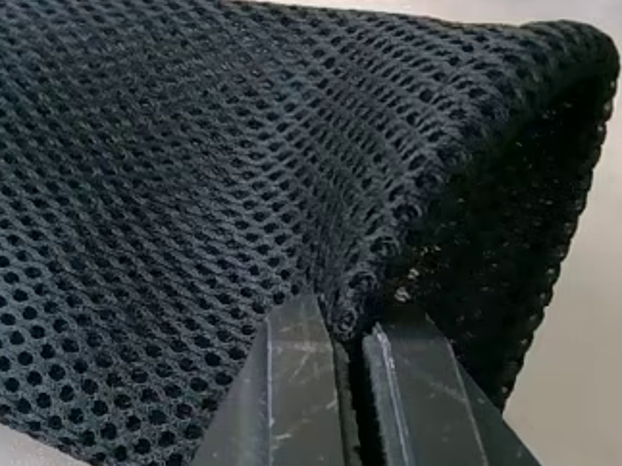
[request] Checking: how far is point (116, 155) from my camera right now, in mm? A rough figure will do.
[reply] 152
[request] What's the straight distance from point (526, 195) over to point (212, 208), in mm? A rough figure will do.
[reply] 55
[request] Is the gap between the camera and point (526, 195) smaller than 72 mm?
[reply] No
[request] Of point (158, 8) and point (414, 443), which is a longer way from the camera?
[reply] point (158, 8)
[request] Guess how far point (307, 176) is from the lens. (in mm) A rough figure will do.
[reply] 133
[request] Estimate the camera's range to point (414, 212). (in mm) A rough figure will do.
[reply] 90
[request] What's the camera depth reading for point (212, 208), in mm? A rough figure will do.
[reply] 140
